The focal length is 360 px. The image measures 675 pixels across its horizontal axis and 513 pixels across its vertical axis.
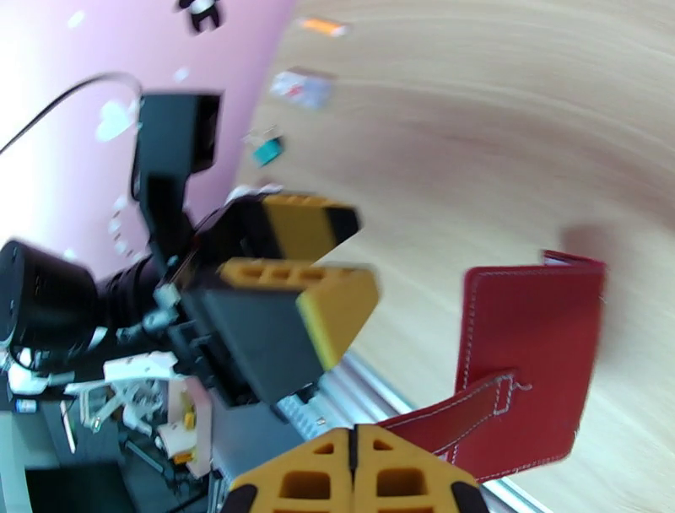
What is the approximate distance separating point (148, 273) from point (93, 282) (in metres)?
0.037

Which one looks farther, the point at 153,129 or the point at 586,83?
the point at 586,83

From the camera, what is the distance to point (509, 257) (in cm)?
25.3

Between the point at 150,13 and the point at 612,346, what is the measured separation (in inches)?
29.16

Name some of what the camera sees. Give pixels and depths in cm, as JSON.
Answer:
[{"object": "red cover", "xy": [532, 338], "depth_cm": 14.8}]

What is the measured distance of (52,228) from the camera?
0.452 meters

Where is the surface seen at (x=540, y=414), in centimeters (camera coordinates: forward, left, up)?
(14.9, -9.7, -7.6)

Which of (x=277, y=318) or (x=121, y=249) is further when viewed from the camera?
(x=121, y=249)

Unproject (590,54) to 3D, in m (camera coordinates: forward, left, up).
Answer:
(0.185, -0.189, 0.165)

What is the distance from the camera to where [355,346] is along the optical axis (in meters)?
0.373

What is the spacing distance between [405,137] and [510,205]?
0.129 meters

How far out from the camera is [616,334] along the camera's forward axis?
187 millimetres

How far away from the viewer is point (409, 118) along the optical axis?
0.322m

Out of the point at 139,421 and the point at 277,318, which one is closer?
the point at 277,318

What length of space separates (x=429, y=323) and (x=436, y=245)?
69 mm

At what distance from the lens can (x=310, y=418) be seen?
419 mm

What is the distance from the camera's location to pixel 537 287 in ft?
0.482

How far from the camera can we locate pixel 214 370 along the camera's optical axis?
14.4 centimetres
